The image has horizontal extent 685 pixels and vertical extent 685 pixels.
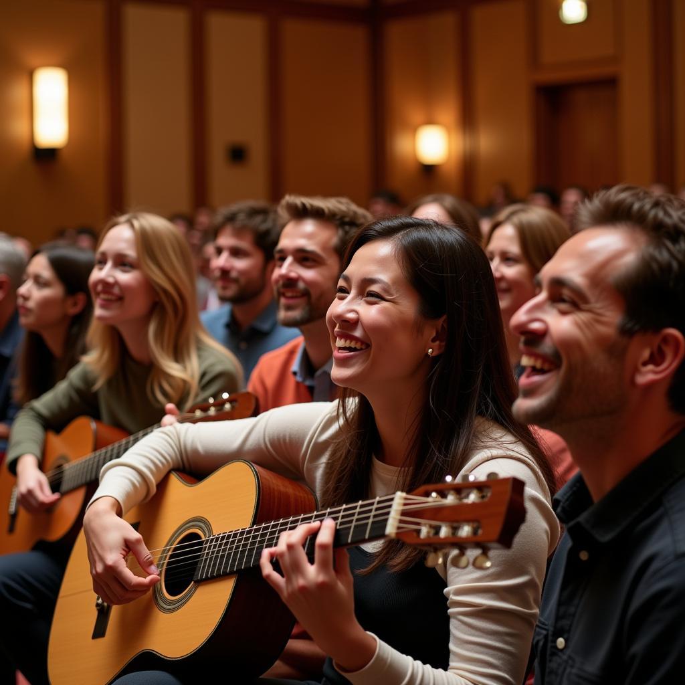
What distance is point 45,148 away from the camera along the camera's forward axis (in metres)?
7.80

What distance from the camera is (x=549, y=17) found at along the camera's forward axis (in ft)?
26.5

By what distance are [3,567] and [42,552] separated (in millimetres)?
141

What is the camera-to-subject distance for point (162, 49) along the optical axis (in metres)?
8.23

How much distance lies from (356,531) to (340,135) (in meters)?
8.05

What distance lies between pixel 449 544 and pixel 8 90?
744 cm

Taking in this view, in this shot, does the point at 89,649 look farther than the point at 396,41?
No

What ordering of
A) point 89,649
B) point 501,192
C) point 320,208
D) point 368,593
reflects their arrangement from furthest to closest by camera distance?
point 501,192 → point 320,208 → point 89,649 → point 368,593

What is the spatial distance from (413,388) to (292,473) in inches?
17.6

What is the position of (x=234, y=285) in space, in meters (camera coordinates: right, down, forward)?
(-0.42, -0.22, 3.69)

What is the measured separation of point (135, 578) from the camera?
1.79 metres

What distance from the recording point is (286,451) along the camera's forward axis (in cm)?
194

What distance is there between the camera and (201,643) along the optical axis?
164 cm

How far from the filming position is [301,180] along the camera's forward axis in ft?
29.0

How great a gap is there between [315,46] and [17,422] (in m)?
6.59

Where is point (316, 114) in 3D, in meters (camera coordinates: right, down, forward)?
(-0.24, -2.15, 8.91)

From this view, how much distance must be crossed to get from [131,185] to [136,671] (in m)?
6.90

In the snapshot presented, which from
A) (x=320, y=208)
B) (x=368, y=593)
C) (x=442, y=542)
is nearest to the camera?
(x=442, y=542)

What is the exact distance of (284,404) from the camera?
2770 mm

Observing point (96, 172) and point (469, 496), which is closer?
point (469, 496)

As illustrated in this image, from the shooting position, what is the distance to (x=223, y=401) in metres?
2.29

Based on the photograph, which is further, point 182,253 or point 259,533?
point 182,253

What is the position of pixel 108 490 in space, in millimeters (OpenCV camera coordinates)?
(-492, 310, 1986)
